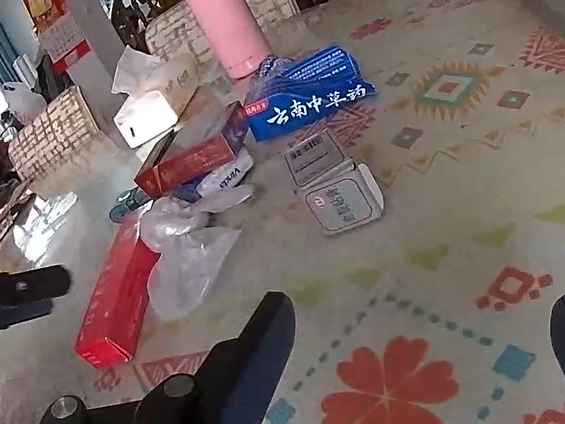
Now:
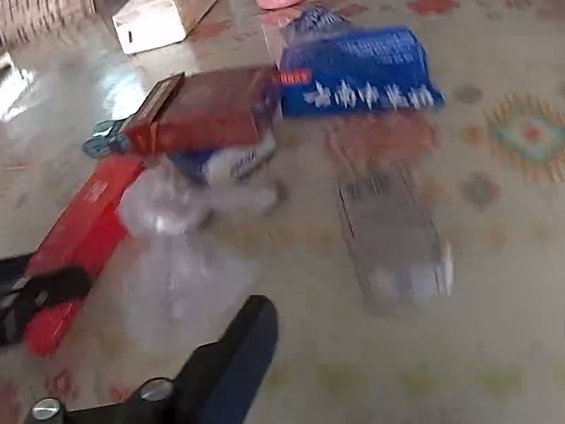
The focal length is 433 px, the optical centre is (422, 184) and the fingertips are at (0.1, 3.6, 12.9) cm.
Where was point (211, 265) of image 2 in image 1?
[209, 245]
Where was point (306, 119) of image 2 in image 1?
[275, 139]
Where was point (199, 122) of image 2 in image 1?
[188, 156]
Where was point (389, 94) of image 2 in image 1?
[332, 99]
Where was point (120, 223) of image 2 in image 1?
[144, 249]
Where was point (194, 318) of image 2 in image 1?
[200, 284]
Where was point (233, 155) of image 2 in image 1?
[219, 173]
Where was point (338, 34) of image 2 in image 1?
[287, 69]
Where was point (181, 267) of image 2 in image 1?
[188, 255]
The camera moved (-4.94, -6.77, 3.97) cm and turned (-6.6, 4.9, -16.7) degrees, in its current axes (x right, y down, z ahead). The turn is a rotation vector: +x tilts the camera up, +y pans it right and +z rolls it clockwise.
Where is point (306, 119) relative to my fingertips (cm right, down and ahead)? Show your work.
In image 1: (275, 139)
Lens distortion: small
With the camera's turn undone = (275, 139) rotated by (6.6, -4.9, 16.7) degrees = (257, 37)
Parallax in y = 37 − 119 = -82 px
Pixels from centre = 37 − 184 = -147 px
Depth = (focal length × move down − pixels from centre × move ahead) / parallax = (433 × (-6.77) − (-147) × 3.97) / (-82) = (-2931.41 − (-583.59)) / (-82) = -2347.82 / (-82) = 28.6 cm
Right of the camera ≈ -7.9 cm
Down from the camera ≈ -4.4 cm
From the fingertips = (right, down, depth) − fingertips = (-7.9, -4.4, 28.6) − (0.1, 3.6, 12.9) = (-8.0, -8.0, 15.7) cm
Between the fingers? no
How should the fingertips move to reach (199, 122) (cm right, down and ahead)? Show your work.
In image 1: (188, 156)
Lens distortion: too large to triangulate
Estimated depth ≈ 21.0 cm
Right of the camera ≈ -12.0 cm
Down from the camera ≈ -3.3 cm
From the fingertips = (right, down, depth) − fingertips = (-12.0, -3.3, 21.0) − (0.1, 3.6, 12.9) = (-12.1, -6.9, 8.1) cm
Between the fingers? no
